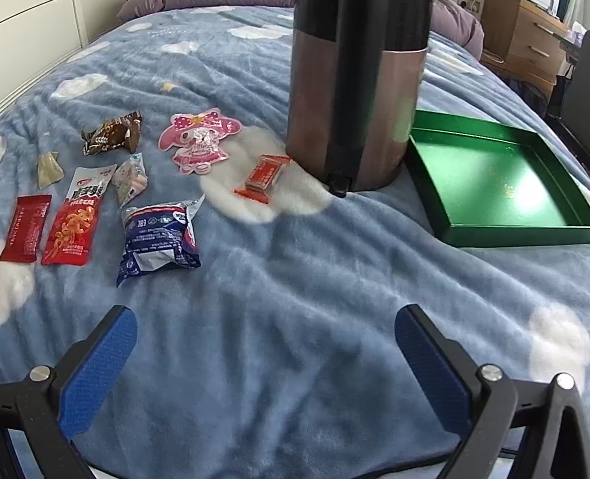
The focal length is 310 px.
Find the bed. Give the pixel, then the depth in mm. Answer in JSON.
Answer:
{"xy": [274, 283], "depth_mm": 241}

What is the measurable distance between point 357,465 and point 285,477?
0.049m

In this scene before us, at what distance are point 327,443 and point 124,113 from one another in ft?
1.569

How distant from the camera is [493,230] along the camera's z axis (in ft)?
0.858

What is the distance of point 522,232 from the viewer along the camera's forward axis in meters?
0.265

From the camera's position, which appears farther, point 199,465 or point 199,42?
point 199,42

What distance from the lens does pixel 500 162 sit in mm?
380

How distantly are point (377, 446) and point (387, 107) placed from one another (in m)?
0.272

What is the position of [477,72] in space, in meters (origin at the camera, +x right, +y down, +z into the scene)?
(0.517, -0.441, 0.649)

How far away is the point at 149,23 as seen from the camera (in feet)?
2.690

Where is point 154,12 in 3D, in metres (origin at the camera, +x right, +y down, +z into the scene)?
(-0.583, -0.970, 0.953)

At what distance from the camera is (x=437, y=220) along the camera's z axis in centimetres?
28.1

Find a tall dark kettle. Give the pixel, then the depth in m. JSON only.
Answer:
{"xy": [357, 67], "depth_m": 0.171}

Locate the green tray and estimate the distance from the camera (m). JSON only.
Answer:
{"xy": [520, 227], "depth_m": 0.259}

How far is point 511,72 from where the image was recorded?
124.0 cm

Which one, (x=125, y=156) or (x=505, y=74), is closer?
(x=125, y=156)

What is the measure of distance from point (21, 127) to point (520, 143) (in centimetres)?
91.5

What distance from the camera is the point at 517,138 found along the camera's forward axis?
0.409 metres

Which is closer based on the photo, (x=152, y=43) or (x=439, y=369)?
(x=439, y=369)

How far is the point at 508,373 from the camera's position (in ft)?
0.631
